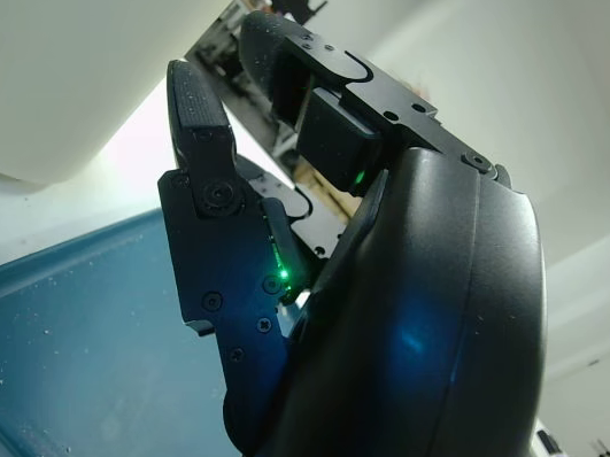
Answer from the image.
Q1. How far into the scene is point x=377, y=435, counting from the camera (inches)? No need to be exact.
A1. Roughly 2 inches.

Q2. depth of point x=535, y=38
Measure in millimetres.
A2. Roughly 3234 millimetres.

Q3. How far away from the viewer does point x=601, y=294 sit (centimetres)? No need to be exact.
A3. Roughly 347 centimetres.

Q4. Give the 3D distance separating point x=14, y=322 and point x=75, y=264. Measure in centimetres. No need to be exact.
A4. Roughly 4 centimetres.

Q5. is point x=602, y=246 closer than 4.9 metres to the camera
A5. Yes.

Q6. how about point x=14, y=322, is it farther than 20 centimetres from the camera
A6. No.

